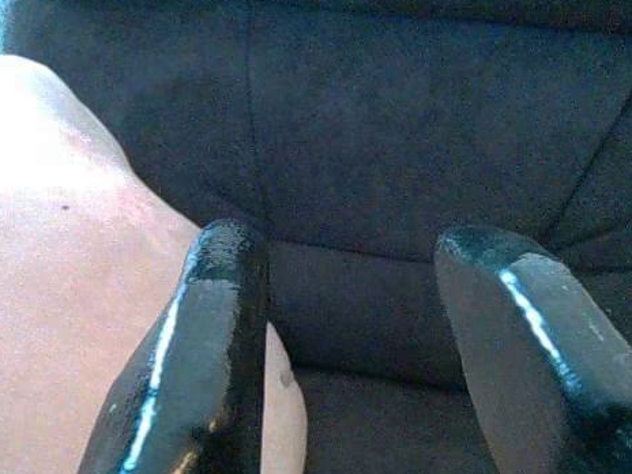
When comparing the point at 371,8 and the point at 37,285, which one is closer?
the point at 37,285

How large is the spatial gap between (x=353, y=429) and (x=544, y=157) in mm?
248

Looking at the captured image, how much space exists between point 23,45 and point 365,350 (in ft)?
1.259

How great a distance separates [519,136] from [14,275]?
0.326 metres

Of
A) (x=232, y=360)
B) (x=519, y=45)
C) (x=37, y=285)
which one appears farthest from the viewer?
(x=519, y=45)

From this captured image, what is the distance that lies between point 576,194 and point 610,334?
0.362 metres

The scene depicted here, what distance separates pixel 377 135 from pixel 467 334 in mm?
329

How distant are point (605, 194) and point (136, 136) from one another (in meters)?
0.351

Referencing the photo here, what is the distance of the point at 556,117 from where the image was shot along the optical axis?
1.257 feet

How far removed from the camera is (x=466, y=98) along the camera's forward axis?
0.390 m

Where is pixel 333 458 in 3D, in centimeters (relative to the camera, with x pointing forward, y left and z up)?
(40.5, -1.2, -16.5)

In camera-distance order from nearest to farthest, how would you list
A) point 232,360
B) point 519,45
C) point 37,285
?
point 232,360 < point 37,285 < point 519,45

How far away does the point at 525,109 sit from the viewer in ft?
1.263

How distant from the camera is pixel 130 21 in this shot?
430mm

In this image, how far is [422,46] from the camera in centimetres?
39.2

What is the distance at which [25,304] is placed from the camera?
0.678ft

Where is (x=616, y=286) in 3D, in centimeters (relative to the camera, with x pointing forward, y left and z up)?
(40.9, -22.1, -3.7)

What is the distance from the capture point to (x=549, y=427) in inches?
2.48

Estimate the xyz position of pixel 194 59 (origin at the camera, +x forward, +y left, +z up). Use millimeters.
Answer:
(420, 94, 136)

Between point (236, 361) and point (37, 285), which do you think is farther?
point (37, 285)

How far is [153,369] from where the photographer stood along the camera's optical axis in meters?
0.060

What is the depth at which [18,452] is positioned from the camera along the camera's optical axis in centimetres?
18.7
